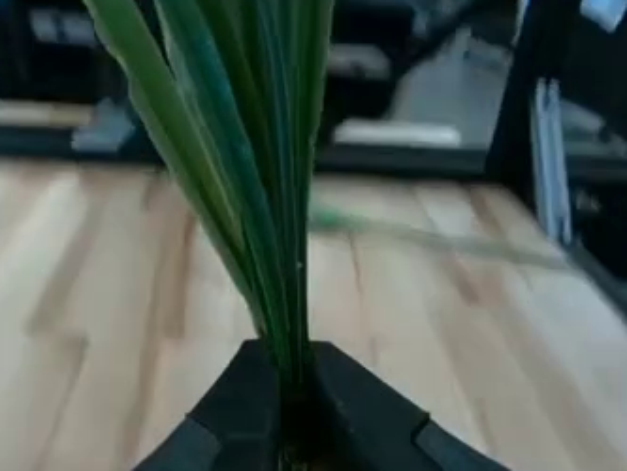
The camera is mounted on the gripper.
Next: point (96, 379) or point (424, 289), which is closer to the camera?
Point (96, 379).
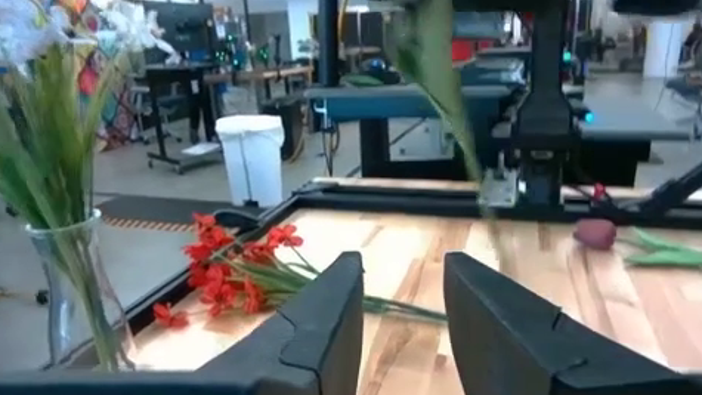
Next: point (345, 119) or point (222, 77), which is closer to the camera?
Point (345, 119).
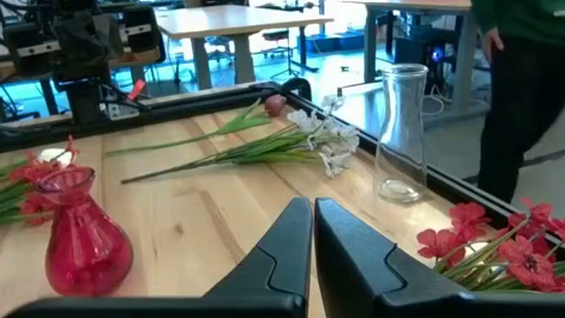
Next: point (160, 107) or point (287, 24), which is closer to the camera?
Point (160, 107).
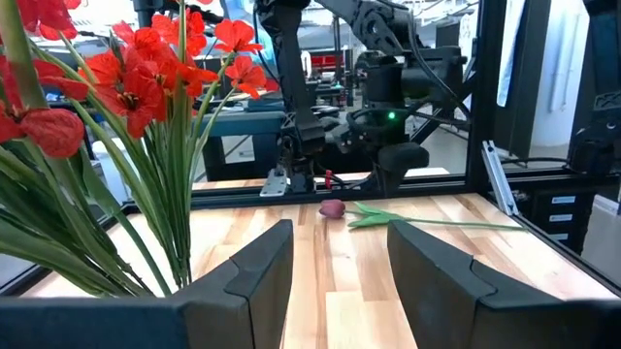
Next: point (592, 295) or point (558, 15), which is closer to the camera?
Point (592, 295).
